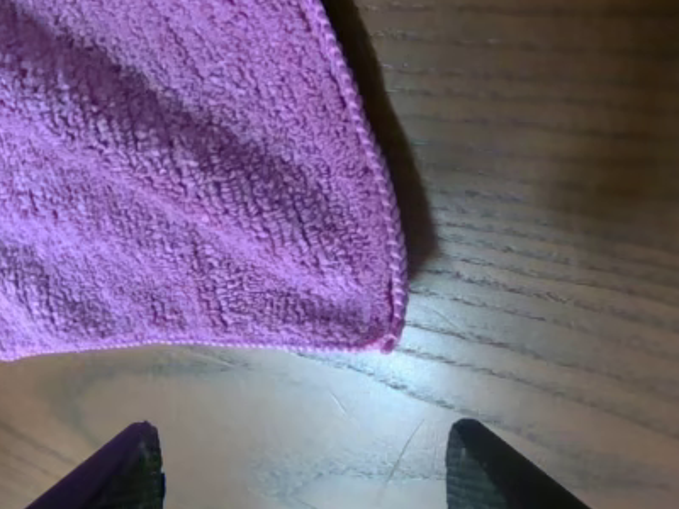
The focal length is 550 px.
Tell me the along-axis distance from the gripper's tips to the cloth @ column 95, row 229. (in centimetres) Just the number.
8.6
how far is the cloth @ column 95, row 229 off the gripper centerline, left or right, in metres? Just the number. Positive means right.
-0.062
